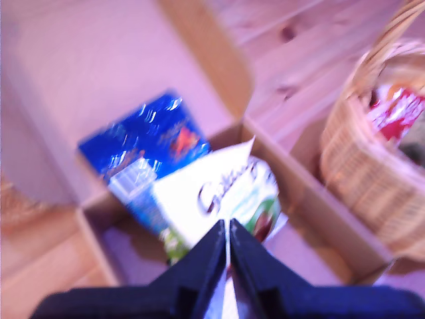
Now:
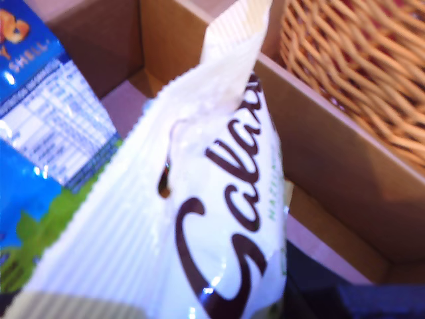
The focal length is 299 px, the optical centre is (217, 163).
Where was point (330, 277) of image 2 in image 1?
on the gripper
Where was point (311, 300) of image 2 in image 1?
on the gripper
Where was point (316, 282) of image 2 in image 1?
on the gripper
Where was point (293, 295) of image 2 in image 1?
on the gripper
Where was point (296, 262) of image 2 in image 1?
on the gripper
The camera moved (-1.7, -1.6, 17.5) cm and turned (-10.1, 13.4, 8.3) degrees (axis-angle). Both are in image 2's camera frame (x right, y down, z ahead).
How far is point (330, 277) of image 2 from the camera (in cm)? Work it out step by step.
Match in image 1: it moves with the camera, so can't triangulate
Estimated depth ≈ 8.2 cm
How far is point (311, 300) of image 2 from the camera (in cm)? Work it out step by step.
Match in image 1: it moves with the camera, so can't triangulate
Estimated depth ≈ 6.8 cm
